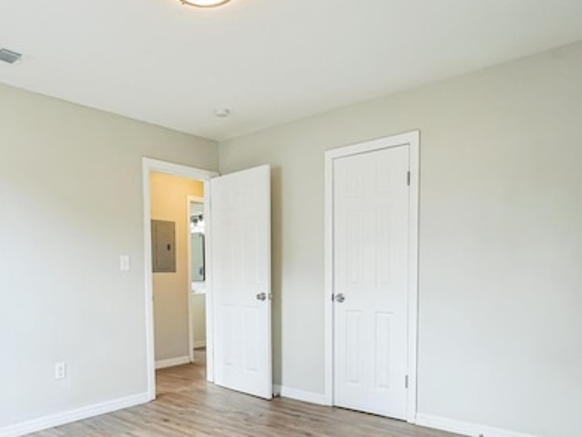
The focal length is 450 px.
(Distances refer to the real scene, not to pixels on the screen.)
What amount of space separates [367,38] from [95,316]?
2.88 m

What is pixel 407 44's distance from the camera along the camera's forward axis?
297cm

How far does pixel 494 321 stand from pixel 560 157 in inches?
44.1

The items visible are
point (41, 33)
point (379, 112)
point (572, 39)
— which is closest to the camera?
point (41, 33)

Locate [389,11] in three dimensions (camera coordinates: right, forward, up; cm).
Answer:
(50, 258, 109)

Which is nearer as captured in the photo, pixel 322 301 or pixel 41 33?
pixel 41 33

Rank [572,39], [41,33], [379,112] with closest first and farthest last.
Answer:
[41,33], [572,39], [379,112]

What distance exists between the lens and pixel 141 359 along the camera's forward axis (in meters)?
3.85

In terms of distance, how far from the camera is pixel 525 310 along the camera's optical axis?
3.16 m

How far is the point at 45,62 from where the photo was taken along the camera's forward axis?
9.30 feet

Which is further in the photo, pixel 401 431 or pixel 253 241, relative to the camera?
pixel 253 241

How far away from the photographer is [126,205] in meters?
3.86

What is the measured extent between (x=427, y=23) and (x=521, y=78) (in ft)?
3.11

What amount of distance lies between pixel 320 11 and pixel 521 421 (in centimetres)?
285

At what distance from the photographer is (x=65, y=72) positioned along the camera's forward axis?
3000mm

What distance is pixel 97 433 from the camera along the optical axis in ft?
10.1

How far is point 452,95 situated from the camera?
354 cm

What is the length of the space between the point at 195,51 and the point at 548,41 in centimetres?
215

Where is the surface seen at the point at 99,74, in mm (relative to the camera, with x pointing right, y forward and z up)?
(-1342, 3061, 1003)

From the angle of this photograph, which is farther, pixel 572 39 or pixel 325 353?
pixel 325 353

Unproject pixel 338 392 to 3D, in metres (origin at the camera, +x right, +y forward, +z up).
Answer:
(0.40, 3.89, -1.51)

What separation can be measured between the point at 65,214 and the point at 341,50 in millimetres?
2371

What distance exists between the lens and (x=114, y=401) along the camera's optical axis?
142 inches
